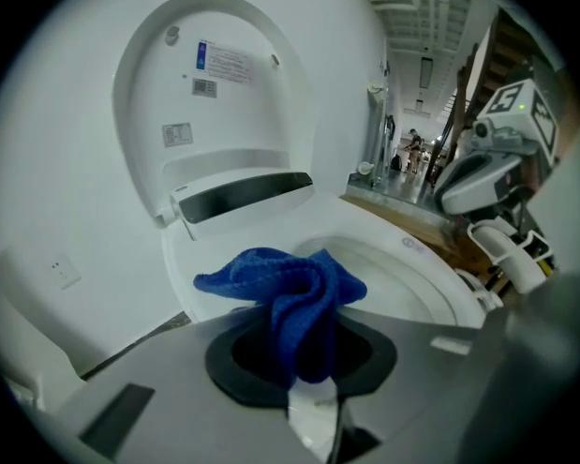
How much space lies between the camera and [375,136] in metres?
1.374

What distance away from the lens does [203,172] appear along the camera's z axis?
0.233 m

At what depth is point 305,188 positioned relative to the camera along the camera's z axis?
12.79 inches

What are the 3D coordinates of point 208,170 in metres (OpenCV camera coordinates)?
(-0.156, -0.118, 0.238)

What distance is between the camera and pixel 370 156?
1469 millimetres

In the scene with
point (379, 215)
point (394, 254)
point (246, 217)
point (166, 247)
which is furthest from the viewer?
point (379, 215)

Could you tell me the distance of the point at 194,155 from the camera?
202mm

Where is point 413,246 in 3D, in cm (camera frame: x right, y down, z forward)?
(25.1, 3.1, 23.1)

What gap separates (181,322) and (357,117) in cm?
174.4

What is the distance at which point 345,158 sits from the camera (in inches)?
40.39

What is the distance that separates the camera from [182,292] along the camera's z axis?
12.5cm

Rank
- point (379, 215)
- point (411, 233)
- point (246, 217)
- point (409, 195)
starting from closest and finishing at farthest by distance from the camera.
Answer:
point (246, 217)
point (411, 233)
point (379, 215)
point (409, 195)

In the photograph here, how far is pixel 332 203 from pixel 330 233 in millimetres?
94

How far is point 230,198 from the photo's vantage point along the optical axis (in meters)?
0.204

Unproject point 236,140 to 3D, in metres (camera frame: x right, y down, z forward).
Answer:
(-0.111, -0.190, 0.254)

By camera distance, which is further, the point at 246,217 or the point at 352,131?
the point at 352,131

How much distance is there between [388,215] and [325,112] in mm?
818

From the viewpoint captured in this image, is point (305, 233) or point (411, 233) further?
point (411, 233)

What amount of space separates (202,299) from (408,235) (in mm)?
378

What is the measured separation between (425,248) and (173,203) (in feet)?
1.511

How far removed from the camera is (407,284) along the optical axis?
23.6 cm

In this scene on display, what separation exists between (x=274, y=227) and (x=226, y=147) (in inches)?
7.34

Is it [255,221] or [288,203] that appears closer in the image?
[255,221]
